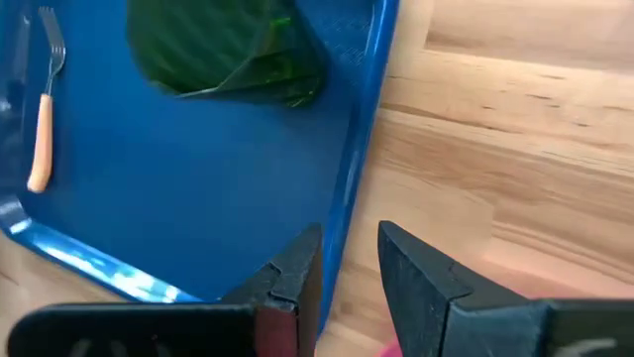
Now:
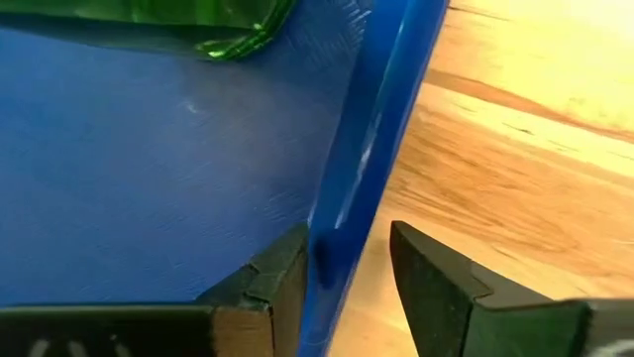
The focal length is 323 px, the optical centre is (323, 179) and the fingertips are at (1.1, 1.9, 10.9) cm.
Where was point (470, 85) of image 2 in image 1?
[401, 108]
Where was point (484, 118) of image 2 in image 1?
[411, 121]
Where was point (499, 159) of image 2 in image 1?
[421, 139]
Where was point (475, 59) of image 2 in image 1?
[401, 96]
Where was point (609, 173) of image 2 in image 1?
[468, 140]
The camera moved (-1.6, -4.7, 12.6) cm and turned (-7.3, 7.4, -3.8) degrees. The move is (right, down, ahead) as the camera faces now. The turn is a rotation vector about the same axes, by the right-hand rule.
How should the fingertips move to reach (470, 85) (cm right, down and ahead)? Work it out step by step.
In image 1: (401, 108)
Lens distortion: small
With the camera's turn undone = (401, 108) rotated by (7.3, -7.4, 3.8) degrees = (366, 70)
Shift in x = 366 - 470 = -104 px
Pixels from centre = 366 - 323 = 43 px
Depth = (focal length × move right - pixels from centre × move ahead) / shift = (323 × (-1.6) - 43 × 12.6) / (-104) = (-516.8 - 541.8) / (-104) = -1058.6 / (-104) = 10.2 cm
Right of the camera = (x - centre x) × depth / focal length = (470 - 323) × 10.2 / 323 = 4.6 cm
Down from the camera = (y - centre y) × depth / focal length = (85 - 179) × 10.2 / 323 = -3.0 cm
From the fingertips = (right, down, depth) - fingertips = (4.6, -3.0, 10.2) - (1.1, 1.9, 10.9) = (3.5, -4.9, -0.7) cm
Would the fingertips close on that exact spot? no
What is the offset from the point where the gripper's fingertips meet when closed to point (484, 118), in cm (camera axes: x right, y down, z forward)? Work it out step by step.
In image 1: (411, 121)
Lens distortion: small
With the camera's turn undone = (411, 121) rotated by (7.3, -7.4, 3.8) degrees = (374, 84)
Shift in x = 374 - 484 = -110 px
Pixels from centre = 374 - 323 = 51 px
Depth = (focal length × move right - pixels from centre × move ahead) / shift = (323 × (-1.6) - 51 × 12.6) / (-110) = (-516.8 - 642.6) / (-110) = -1159.4 / (-110) = 10.5 cm
Right of the camera = (x - centre x) × depth / focal length = (484 - 323) × 10.5 / 323 = 5.2 cm
Down from the camera = (y - centre y) × depth / focal length = (118 - 179) × 10.5 / 323 = -2.0 cm
From the fingertips = (right, down, depth) - fingertips = (5.2, -2.0, 10.5) - (1.1, 1.9, 10.9) = (4.1, -3.9, -0.4) cm
Would the fingertips close on that exact spot? no
